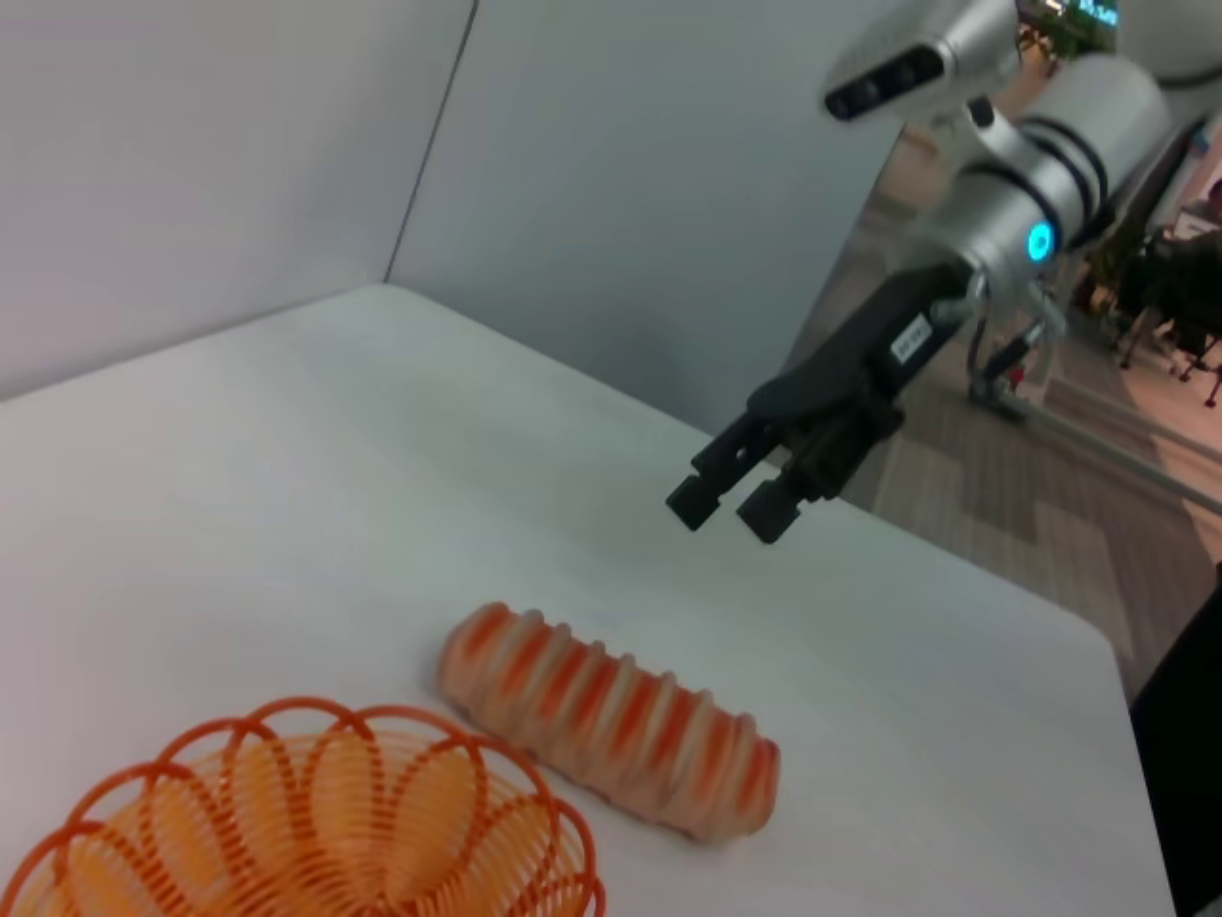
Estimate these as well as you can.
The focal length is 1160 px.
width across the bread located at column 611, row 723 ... 5.2 centimetres
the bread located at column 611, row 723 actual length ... 14.0 centimetres
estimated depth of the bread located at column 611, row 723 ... 44.1 centimetres
